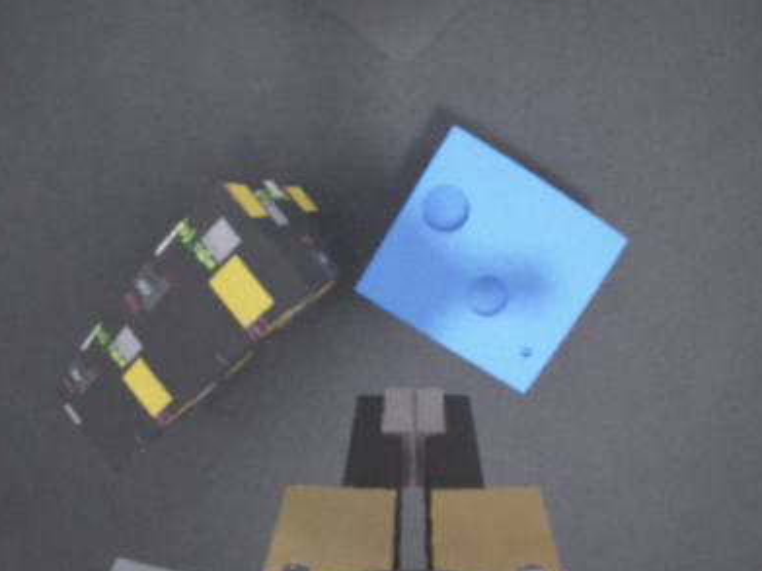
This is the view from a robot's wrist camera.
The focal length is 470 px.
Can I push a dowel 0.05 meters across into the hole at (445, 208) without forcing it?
No.
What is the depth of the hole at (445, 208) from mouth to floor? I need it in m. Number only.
0.01
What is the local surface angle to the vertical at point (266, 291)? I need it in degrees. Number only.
90
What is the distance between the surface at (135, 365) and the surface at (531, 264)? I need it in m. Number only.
0.21
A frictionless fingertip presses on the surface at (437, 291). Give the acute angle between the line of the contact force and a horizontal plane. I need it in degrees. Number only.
90
